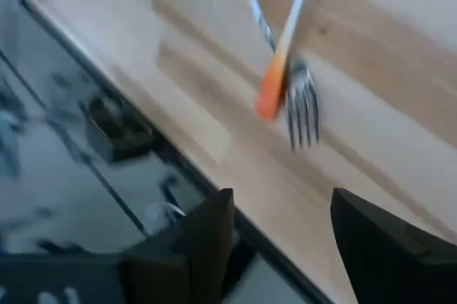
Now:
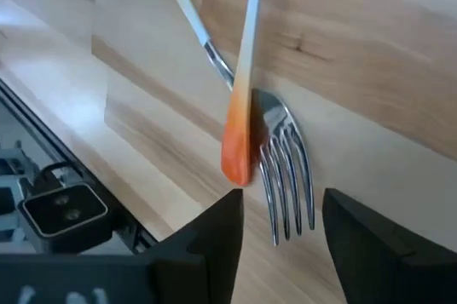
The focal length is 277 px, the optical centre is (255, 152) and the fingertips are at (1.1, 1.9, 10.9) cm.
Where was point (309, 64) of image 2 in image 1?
[328, 44]
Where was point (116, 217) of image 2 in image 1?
[156, 142]
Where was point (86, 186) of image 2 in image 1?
[133, 116]
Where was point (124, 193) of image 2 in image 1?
[166, 123]
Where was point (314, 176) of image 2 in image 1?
[321, 117]
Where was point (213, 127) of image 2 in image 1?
[252, 78]
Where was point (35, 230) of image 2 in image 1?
[102, 134]
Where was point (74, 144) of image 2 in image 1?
[121, 80]
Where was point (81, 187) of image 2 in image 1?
[130, 117]
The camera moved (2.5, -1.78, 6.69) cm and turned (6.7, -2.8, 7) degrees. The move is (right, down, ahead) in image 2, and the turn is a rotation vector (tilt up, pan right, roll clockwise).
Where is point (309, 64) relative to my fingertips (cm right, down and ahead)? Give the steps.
Match in image 1: (328, 44)
Lens distortion: small
With the camera's turn undone = (328, 44) rotated by (-6.7, 2.8, -7) degrees = (328, 70)
Parallax in x = 328 - 309 = 19 px
Pixels from centre = 328 - 255 = 73 px
Depth = (focal length · move right - pixels from centre · move ahead) / parallax = (277 · 2.5 - 73 · 6.69) / 19 = (692.5 - 488.37) / 19 = 204.13 / 19 = 10.7 cm
Right of the camera = (x - centre x) · depth / focal length = (309 - 255) · 10.7 / 277 = 2.1 cm
Down from the camera = (y - centre y) · depth / focal length = (64 - 152) · 10.7 / 277 = -3.4 cm
From the fingertips = (right, down, depth) - fingertips = (2.1, -3.4, 10.7) - (1.1, 1.9, 10.9) = (1.0, -5.3, -0.2) cm
Between the fingers? no
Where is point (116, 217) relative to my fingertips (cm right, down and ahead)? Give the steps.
Match in image 1: (156, 142)
Lens distortion: small
With the camera's turn undone = (156, 142) rotated by (-6.7, 2.8, -7) degrees = (172, 185)
Parallax in x = 172 - 116 = 56 px
Pixels from centre = 172 - 255 = -83 px
Depth = (focal length · move right - pixels from centre · move ahead) / parallax = (277 · 2.5 - (-83) · 6.69) / 56 = (692.5 - (-555.27)) / 56 = 1247.77 / 56 = 22.3 cm
Right of the camera = (x - centre x) · depth / focal length = (116 - 255) · 22.3 / 277 = -11.2 cm
Down from the camera = (y - centre y) · depth / focal length = (217 - 152) · 22.3 / 277 = 5.2 cm
From the fingertips = (right, down, depth) - fingertips = (-11.2, 5.2, 22.3) - (1.1, 1.9, 10.9) = (-12.3, 3.3, 11.4) cm
Between the fingers? no
